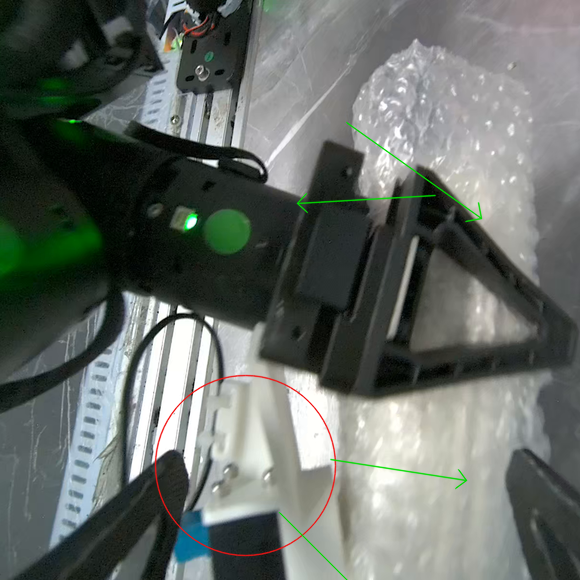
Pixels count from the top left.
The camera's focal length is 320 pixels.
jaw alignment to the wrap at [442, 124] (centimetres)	4.3 to the right, then 8.2 up
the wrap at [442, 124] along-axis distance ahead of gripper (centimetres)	8.6
